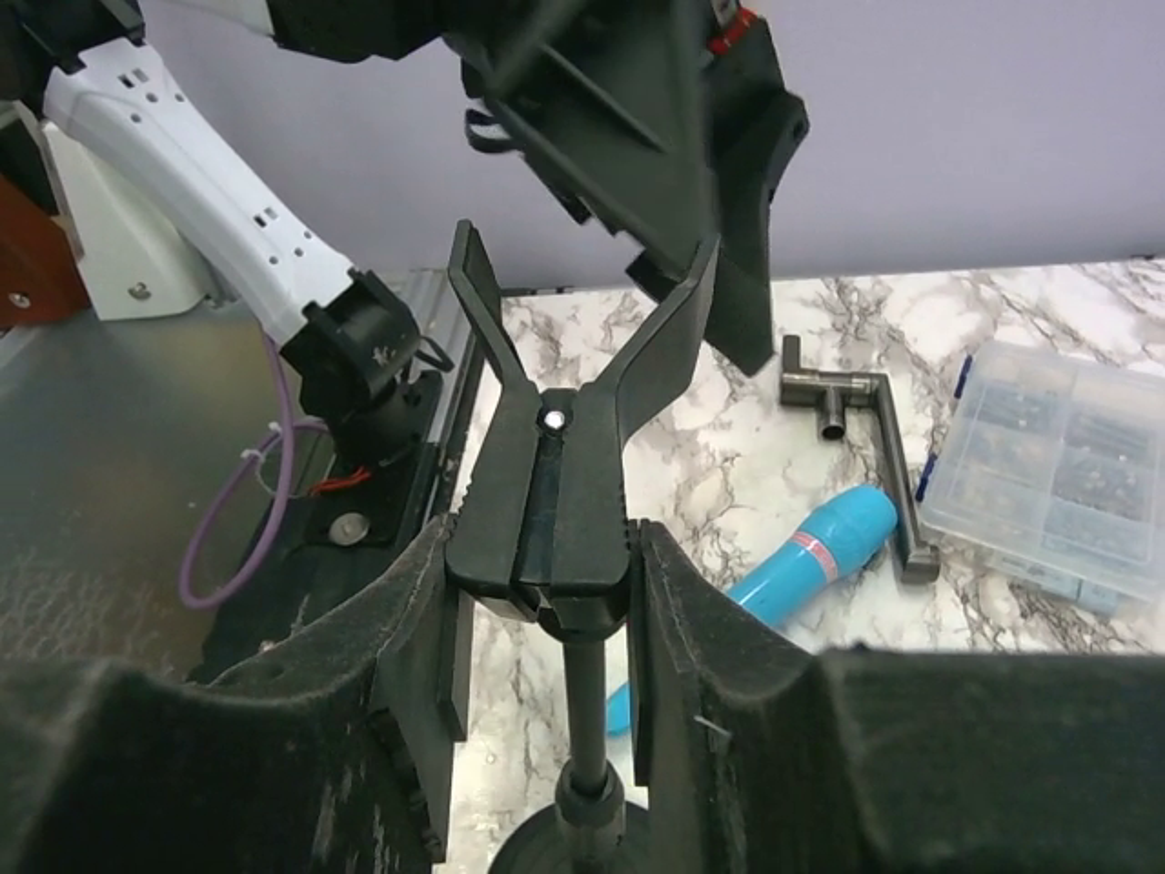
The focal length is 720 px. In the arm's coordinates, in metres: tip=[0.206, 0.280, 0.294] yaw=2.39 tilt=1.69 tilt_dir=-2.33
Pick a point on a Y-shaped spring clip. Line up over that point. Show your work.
Y-shaped spring clip: pixel (543, 519)
Spot straight below the gripper: (560, 535)
Gap right in the picture ≈ -0.001 m
Gap up in the picture ≈ -0.011 m, after correcting for the viewing angle (in raw pixels, the point is above the landing spot)
Picture right, in the arm's axes = (cos(yaw), sin(yaw)) = (cos(2.39), sin(2.39)) = (-0.731, 0.683)
Picture up, in the arm's axes = (-sin(yaw), cos(yaw)) = (-0.683, -0.731)
Move = gap right * picture right + gap up * picture up = -0.001 * (-0.731, 0.683) + (-0.011) * (-0.683, -0.731) = (0.008, 0.007) m
New position = tip + move = (0.206, 0.280) + (0.008, 0.007) = (0.214, 0.287) m
Distance to move = sqrt(0.008^2 + 0.007^2) = 0.011 m
Already lined up (within 0.02 m)? 0.011 < 0.02, so yes
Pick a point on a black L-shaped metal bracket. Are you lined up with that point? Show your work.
Black L-shaped metal bracket: pixel (891, 450)
Spot straight below the gripper: (560, 535)
Gap right in the picture ≈ 0.209 m
Gap up in the picture ≈ 0.276 m
Picture right, in the arm's axes = (cos(yaw), sin(yaw)) = (cos(2.39), sin(2.39)) = (-0.731, 0.683)
Picture up, in the arm's axes = (-sin(yaw), cos(yaw)) = (-0.683, -0.731)
Move = gap right * picture right + gap up * picture up = 0.209 * (-0.731, 0.683) + 0.276 * (-0.683, -0.731) = (-0.341, -0.059) m
New position = tip + move = (0.206, 0.280) + (-0.341, -0.059) = (-0.135, 0.221) m
Distance to move = sqrt((-0.341)^2 + (-0.059)^2) = 0.346 m
Lined up (within 0.02 m)? 0.346 >= 0.02, so no
